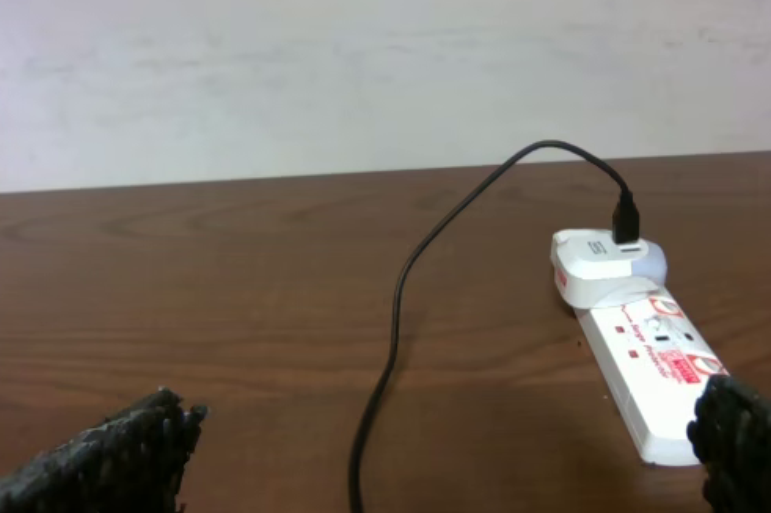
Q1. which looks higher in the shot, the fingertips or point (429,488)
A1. The fingertips.

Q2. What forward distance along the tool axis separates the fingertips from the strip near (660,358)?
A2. 17.0 cm.

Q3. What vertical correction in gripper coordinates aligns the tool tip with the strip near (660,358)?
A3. Down 10.9 cm.

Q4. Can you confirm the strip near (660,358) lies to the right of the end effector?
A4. Yes.

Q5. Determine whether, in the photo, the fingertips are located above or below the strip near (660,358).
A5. Below.

